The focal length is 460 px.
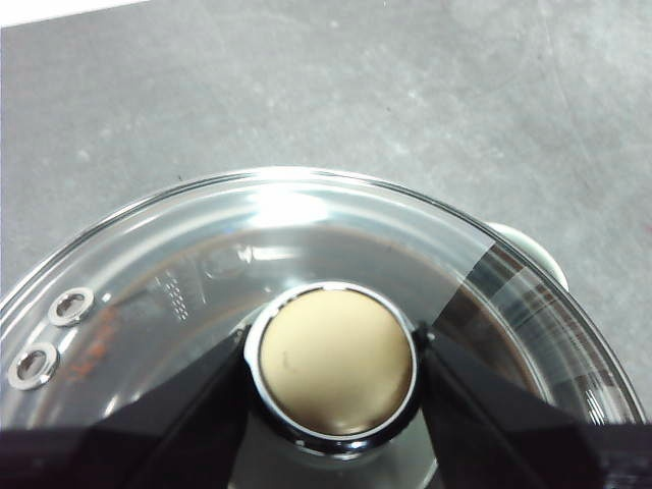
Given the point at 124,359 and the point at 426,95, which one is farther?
the point at 426,95

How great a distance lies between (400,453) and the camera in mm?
126

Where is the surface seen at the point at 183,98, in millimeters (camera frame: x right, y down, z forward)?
(-149, -146, 463)

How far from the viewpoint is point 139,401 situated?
88 millimetres

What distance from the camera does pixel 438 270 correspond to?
190mm

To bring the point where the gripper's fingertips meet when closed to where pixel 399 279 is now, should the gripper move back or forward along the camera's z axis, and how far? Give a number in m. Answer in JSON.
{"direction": "forward", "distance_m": 0.059}

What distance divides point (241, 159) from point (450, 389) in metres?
0.364

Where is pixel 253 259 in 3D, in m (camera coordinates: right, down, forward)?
(-0.033, 0.006, 0.190)

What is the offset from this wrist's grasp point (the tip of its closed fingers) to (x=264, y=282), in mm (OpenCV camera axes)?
(-28, -12, 55)

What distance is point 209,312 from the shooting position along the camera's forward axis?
0.180m

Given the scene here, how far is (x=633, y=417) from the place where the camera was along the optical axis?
0.499 feet

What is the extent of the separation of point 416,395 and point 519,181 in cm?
38.1

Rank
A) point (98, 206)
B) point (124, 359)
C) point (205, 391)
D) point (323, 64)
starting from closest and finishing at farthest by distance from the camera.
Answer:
point (205, 391)
point (124, 359)
point (98, 206)
point (323, 64)

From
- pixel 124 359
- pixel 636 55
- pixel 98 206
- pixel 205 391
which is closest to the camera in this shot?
pixel 205 391

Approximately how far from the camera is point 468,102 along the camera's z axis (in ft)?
1.642

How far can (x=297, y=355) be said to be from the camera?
108 millimetres

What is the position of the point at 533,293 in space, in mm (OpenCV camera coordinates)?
(78, 19, 181)

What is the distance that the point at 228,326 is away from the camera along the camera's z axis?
0.590 feet

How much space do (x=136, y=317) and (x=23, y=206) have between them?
27.8 centimetres

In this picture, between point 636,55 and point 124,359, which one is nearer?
point 124,359

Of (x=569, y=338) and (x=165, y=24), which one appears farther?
(x=165, y=24)

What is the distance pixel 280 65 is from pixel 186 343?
40.6 centimetres

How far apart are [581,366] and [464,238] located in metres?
0.064

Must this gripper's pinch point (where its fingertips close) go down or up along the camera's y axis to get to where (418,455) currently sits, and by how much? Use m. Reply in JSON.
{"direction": "down", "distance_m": 0.032}

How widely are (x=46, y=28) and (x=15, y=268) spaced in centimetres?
31.2

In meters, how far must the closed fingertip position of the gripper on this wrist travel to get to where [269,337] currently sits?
0.028

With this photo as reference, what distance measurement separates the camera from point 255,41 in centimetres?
52.6
